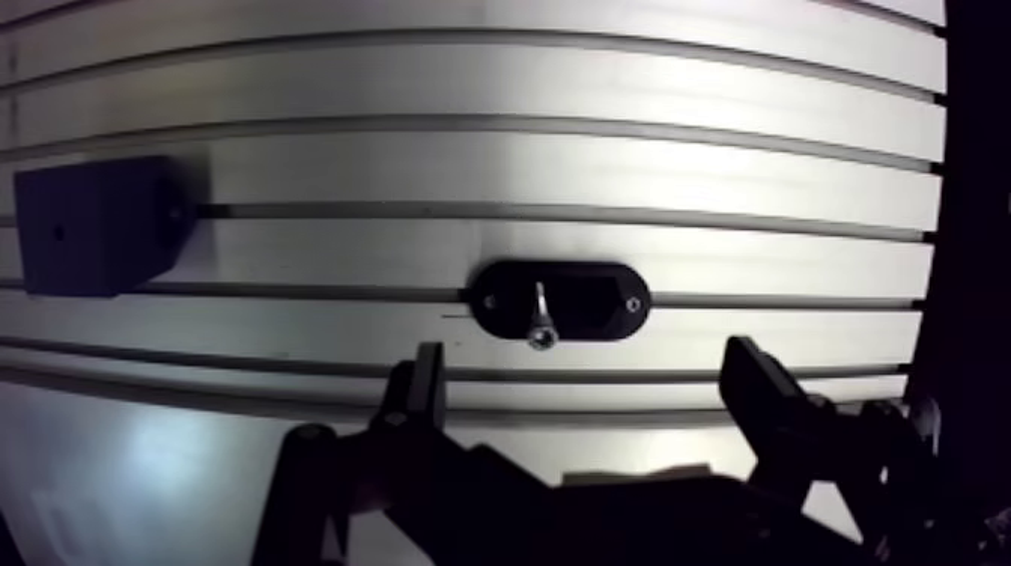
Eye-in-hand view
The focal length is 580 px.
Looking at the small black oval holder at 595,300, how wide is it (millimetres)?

Probably around 44 mm.

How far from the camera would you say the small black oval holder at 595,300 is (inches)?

The small black oval holder at 595,300 sits about 12.5 in away.

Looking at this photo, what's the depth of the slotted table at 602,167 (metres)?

0.317 m from the camera.

